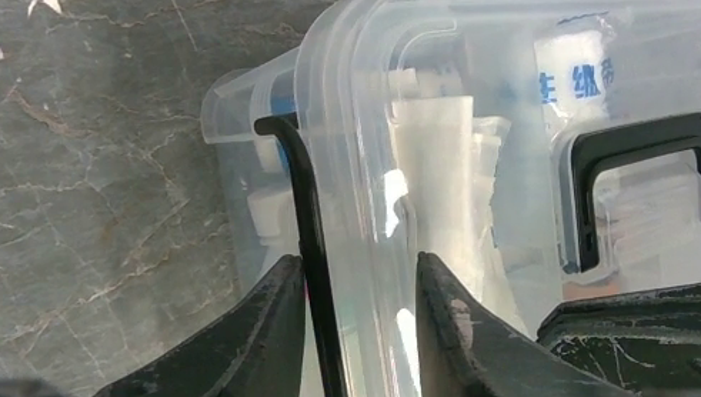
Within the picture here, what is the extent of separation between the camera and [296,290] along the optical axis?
12.5cm

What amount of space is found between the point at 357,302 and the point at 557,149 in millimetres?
75

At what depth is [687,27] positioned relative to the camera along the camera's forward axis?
0.201m

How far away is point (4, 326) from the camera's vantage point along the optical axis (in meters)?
0.224

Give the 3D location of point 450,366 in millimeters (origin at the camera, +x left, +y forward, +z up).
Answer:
(-14, 84, -23)

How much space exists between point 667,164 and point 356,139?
0.384 feet

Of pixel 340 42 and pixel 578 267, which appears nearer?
pixel 340 42

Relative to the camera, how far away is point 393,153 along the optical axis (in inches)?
5.75

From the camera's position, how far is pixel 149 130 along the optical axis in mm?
246

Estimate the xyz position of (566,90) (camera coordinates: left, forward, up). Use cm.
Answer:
(-6.3, 17.7, 3.1)

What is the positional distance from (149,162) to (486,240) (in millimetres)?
144

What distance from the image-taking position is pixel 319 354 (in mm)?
154

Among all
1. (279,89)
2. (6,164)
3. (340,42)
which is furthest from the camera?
(6,164)

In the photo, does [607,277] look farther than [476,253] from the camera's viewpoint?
Yes

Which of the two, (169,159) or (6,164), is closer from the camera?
(6,164)

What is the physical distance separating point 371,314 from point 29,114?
0.508ft

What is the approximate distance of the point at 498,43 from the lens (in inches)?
6.37

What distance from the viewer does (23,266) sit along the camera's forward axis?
0.226 meters

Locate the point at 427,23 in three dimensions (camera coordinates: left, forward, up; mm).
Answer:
(-19, 149, 42)

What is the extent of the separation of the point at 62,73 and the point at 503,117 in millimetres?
163

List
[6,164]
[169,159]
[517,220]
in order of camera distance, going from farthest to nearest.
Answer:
[169,159] > [6,164] > [517,220]

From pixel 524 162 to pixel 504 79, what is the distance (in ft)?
0.080

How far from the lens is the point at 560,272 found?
179 millimetres
